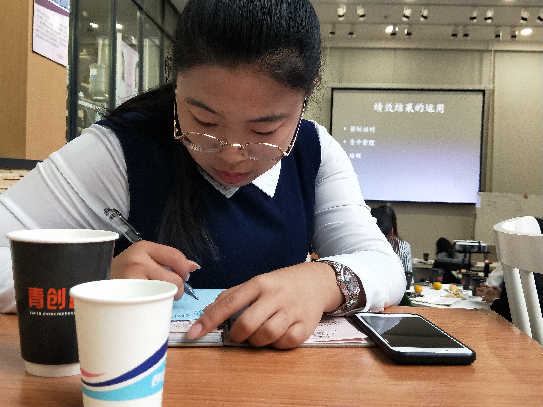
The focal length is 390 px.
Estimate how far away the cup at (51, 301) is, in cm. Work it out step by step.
Edge pixels: (62, 229), (62, 376)
Real span ≈ 13.3 cm
Apparent span = 376 - 229 = 147 px
Distance from the camera = focal length * real span / apparent span = 390 * 13.3 / 147 = 35.3 cm
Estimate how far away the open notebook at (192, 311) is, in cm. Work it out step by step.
Edge pixels: (167, 344), (373, 344)
Real span ≈ 26.7 cm
Apparent span = 373 - 167 = 206 px
Distance from the camera = focal length * real span / apparent span = 390 * 26.7 / 206 = 50.5 cm
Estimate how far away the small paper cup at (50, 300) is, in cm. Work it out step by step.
Edge pixels: (61, 229), (61, 376)
Real span ≈ 13.3 cm
Apparent span = 376 - 229 = 147 px
Distance from the camera = focal length * real span / apparent span = 390 * 13.3 / 147 = 35.3 cm
